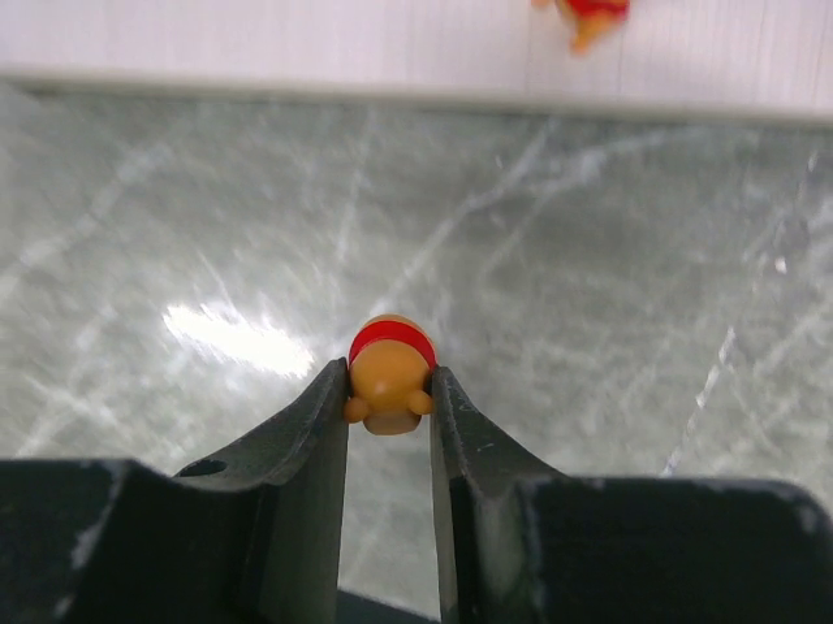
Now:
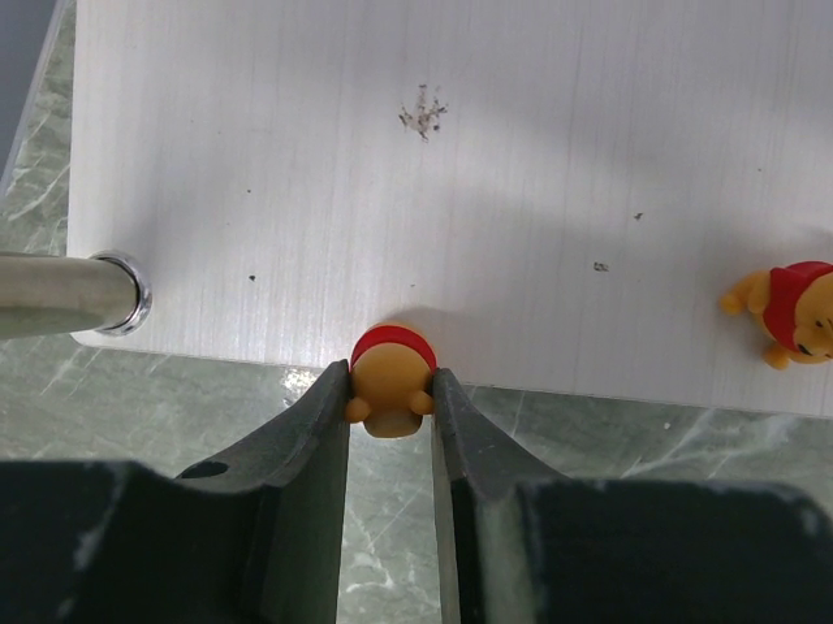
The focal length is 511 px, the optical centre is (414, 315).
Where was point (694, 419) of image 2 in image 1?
[521, 152]
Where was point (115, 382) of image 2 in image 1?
out of view
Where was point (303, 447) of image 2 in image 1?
on the gripper
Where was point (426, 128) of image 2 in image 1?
out of view
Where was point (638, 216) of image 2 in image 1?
out of view
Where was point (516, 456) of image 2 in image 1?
on the gripper
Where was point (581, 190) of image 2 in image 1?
out of view
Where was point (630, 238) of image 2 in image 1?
out of view
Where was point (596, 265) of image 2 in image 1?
out of view
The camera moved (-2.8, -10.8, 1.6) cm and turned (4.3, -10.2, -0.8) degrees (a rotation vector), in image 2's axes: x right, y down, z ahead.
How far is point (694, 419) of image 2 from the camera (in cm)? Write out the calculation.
Match in image 1: (521, 152)
Lens distortion: small
Without the rotation = (521, 152) rotated by (-4.3, 10.2, 0.8) degrees = (619, 188)
Disparity in y = 188 - 419 = -231 px
Pixels from centre = 188 - 315 = -127 px
Depth = (focal length * move down - pixels from centre * move ahead) / disparity = (511 * (-10.8) - (-127) * 1.6) / (-231) = (-5518.8 - (-203.2)) / (-231) = -5315.6 / (-231) = 23.0 cm
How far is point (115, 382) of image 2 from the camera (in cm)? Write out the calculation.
Match in image 1: out of view, so can't triangulate
Estimated depth ≈ 26.1 cm
